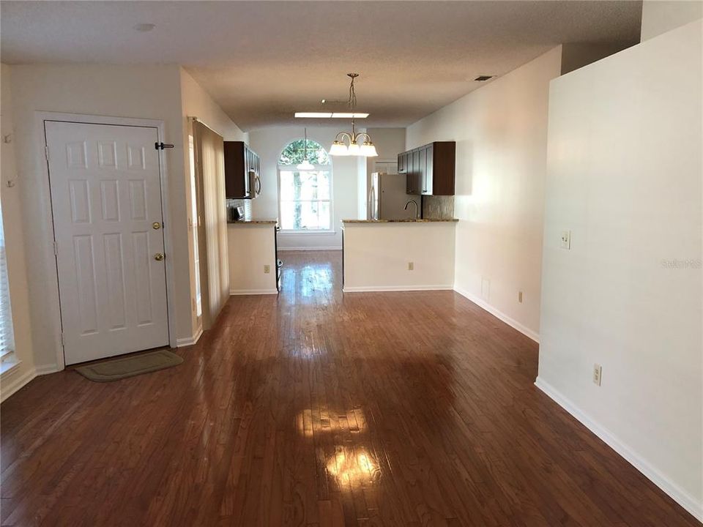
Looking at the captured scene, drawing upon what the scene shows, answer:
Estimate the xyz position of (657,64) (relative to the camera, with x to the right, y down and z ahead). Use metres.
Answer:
(1.49, -0.97, 2.43)

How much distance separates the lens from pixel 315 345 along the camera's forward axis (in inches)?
184

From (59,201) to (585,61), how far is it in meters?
4.43

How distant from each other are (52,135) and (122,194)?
667mm

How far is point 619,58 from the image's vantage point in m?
2.71

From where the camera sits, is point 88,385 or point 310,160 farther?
point 310,160

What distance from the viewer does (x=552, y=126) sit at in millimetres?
3391

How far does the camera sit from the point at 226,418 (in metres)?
3.22

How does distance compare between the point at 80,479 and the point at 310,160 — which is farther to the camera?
the point at 310,160

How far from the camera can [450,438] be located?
9.66 feet

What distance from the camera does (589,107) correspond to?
2977mm

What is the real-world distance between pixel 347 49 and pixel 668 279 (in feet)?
9.35

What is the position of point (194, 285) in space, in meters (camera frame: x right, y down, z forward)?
(-1.53, 0.21, 4.88)

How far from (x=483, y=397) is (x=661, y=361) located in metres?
1.30

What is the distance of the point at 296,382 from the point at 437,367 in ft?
3.80

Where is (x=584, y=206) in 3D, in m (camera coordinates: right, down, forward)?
(1.42, -0.35, 3.06)

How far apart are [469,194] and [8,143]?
4958 millimetres

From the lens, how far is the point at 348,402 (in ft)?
11.3

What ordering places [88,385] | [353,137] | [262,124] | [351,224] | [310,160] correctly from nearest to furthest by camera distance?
1. [88,385]
2. [353,137]
3. [351,224]
4. [262,124]
5. [310,160]

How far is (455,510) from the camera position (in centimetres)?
228

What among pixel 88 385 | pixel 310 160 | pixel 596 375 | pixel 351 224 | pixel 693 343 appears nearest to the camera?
pixel 693 343

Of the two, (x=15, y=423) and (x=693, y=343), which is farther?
(x=15, y=423)

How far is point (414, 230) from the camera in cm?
707
